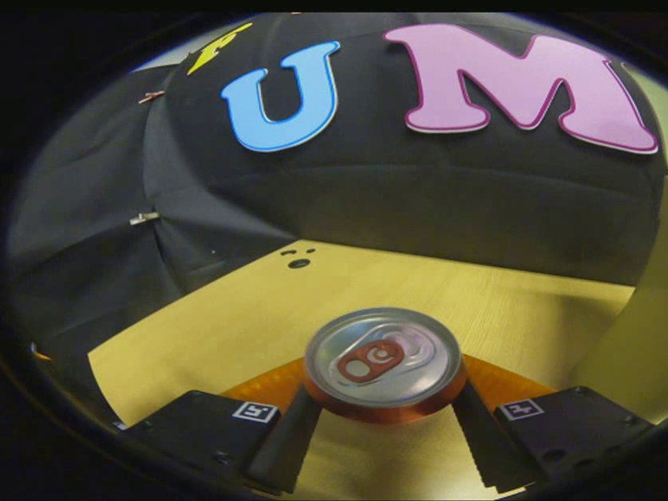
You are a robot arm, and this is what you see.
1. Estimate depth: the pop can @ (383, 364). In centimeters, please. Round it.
About 9 centimeters
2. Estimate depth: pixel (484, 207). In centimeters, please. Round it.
About 34 centimeters
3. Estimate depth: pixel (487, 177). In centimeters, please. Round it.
About 30 centimeters
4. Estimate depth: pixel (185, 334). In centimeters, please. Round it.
About 38 centimeters
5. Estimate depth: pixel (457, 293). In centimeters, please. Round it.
About 38 centimeters
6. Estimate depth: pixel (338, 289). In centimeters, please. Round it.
About 45 centimeters
